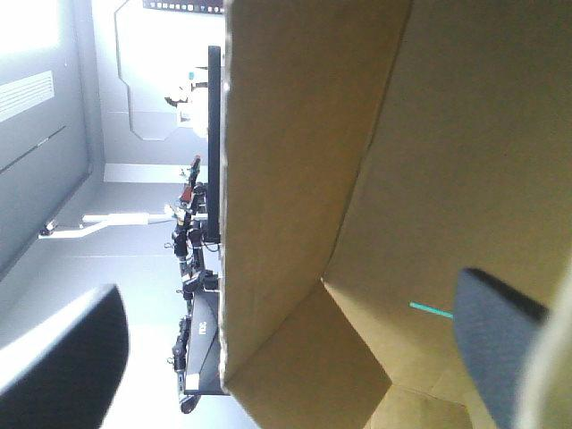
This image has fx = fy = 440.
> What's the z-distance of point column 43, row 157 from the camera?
4.13 m
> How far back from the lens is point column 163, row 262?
3.90 m
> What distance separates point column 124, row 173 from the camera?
5.49 m
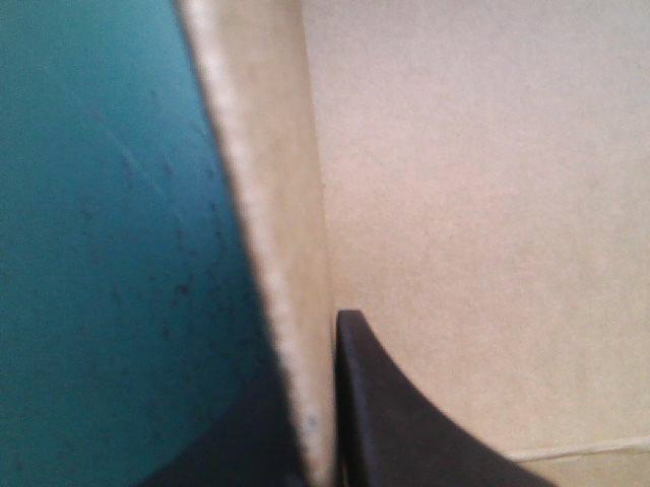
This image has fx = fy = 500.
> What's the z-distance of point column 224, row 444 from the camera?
0.07 m
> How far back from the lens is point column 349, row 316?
0.11 m
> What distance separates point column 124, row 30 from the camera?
0.21 m
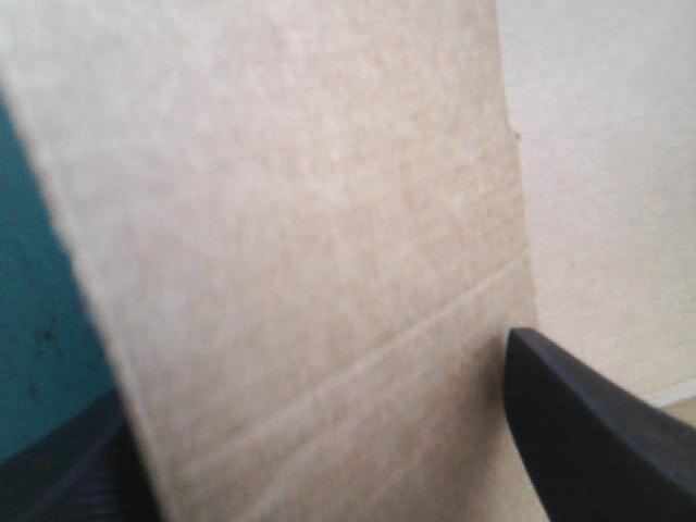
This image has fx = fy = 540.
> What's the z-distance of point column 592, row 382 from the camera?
0.09 m
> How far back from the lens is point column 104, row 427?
0.08 m
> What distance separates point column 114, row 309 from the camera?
0.06 m
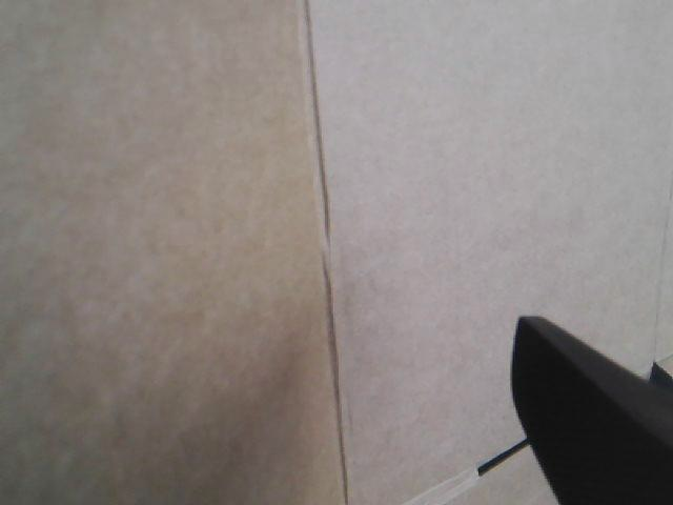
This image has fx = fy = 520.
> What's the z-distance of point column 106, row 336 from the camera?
0.12 m
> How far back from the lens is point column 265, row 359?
0.15 m
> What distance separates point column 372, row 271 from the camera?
0.16 m
